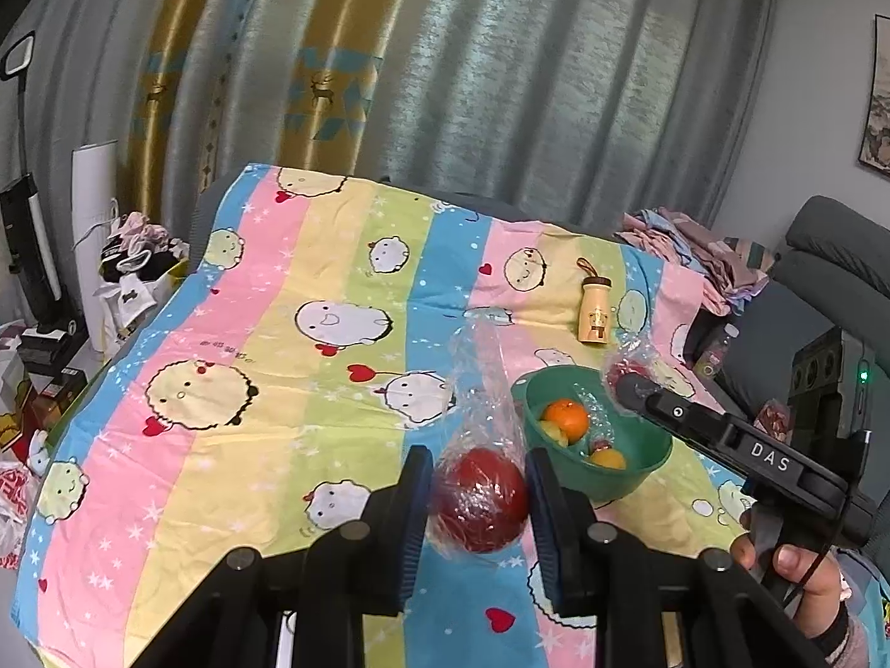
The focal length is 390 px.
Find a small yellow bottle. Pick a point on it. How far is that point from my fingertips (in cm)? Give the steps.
Where the fingertips would meet: at (483, 461), depth ≈ 13.1 cm
Small yellow bottle: at (595, 313), depth ≈ 77.6 cm
Ahead = object depth − fingertip depth = 77.6 − 13.1 = 64.5 cm
Right of the fingertips ≈ 23.2 cm
Down from the fingertips ≈ -13.2 cm
Straight-line distance = √(ahead² + right² + down²) = √(64.5² + 23.2² + (-13.2)²) = 69.8 cm
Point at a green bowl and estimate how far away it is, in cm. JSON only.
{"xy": [646, 455], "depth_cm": 48.7}
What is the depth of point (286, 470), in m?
0.35
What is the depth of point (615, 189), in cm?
124.9
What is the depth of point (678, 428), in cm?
18.1
